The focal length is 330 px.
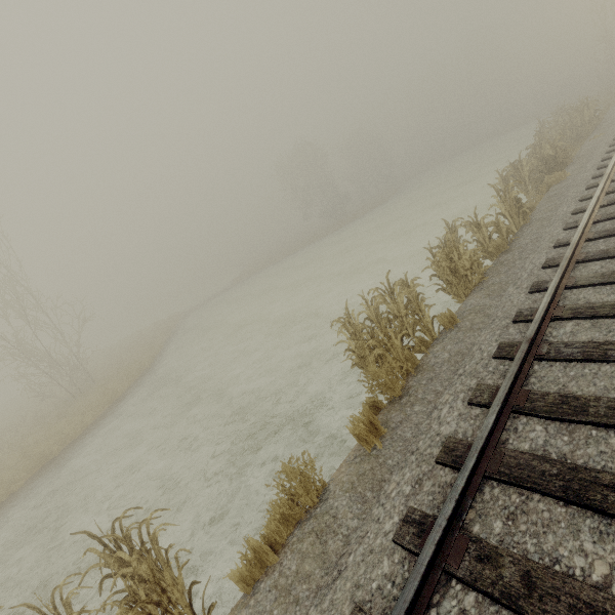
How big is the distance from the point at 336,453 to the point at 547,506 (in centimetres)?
381

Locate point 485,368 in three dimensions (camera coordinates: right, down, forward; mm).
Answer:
(2642, 903, 4845)

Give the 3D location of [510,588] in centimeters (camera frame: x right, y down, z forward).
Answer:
(155, 214, 251)

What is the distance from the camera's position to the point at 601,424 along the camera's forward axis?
10.7 ft

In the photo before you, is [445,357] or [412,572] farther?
[445,357]

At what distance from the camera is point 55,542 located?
8280 millimetres

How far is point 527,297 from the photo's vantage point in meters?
5.93

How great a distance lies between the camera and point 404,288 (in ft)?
29.9

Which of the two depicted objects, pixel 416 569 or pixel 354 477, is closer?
pixel 416 569

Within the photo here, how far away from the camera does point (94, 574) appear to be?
6.59 meters

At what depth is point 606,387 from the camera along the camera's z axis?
11.9 feet

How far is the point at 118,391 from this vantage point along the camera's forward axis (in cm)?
1810

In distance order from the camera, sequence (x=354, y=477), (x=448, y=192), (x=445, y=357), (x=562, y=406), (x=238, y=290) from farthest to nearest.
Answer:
(x=238, y=290), (x=448, y=192), (x=445, y=357), (x=354, y=477), (x=562, y=406)

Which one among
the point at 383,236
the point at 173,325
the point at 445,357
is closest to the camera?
the point at 445,357

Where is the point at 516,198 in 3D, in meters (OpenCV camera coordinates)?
(6.65, -3.49, 10.30)

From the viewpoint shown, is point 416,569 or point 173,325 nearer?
point 416,569

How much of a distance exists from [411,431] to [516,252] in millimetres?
6093

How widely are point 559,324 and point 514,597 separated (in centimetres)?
383

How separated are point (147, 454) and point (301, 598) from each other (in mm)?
8462

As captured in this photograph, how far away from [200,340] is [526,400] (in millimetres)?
20130

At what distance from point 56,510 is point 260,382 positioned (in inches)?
267
